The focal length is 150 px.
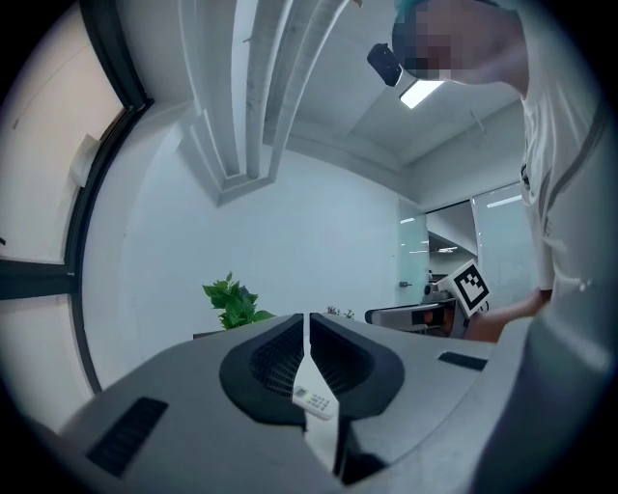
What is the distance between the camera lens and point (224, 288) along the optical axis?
1.580 ft

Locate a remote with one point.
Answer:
(312, 400)

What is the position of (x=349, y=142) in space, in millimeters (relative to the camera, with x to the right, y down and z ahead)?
(683, -1789, 2157)

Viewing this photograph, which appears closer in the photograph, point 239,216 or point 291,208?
point 239,216

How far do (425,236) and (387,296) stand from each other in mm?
1496

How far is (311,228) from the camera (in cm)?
158.6

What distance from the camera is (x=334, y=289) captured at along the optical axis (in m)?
1.569

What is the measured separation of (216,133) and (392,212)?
2392 millimetres

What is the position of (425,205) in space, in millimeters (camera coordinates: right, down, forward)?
(2299, -815, 2394)

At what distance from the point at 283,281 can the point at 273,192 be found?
37.32 inches

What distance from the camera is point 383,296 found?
1.797m

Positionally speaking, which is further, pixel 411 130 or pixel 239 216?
pixel 411 130

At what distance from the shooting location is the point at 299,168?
1.662 m

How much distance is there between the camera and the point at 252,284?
130.7 cm

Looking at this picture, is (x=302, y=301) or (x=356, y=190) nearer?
(x=302, y=301)

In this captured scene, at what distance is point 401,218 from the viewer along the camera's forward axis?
7.011 ft

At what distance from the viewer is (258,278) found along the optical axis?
1334 millimetres

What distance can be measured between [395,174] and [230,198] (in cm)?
286.3
